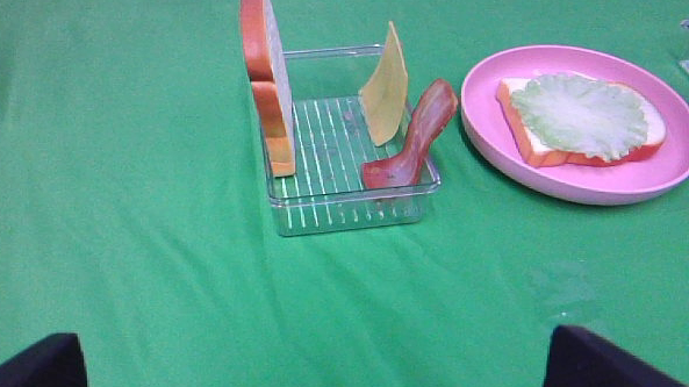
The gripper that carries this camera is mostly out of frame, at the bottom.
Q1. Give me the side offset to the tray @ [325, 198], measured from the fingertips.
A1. 1.3 cm to the right

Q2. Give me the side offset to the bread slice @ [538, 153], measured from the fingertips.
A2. 19.8 cm to the right

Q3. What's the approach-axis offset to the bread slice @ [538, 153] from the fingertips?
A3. ~37.8 cm

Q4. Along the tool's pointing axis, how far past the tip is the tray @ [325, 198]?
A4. ~31.3 cm

